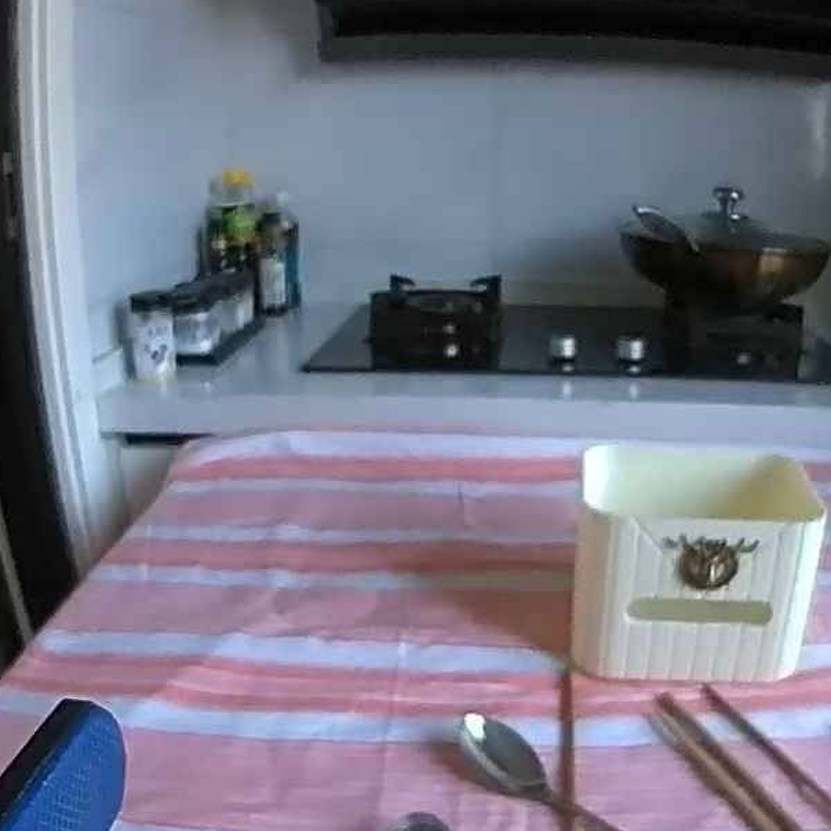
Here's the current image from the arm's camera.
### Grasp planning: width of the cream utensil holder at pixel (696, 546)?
approx. 160mm

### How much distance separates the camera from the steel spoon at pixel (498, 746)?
approx. 483mm

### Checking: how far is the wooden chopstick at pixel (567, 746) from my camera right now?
approx. 501mm

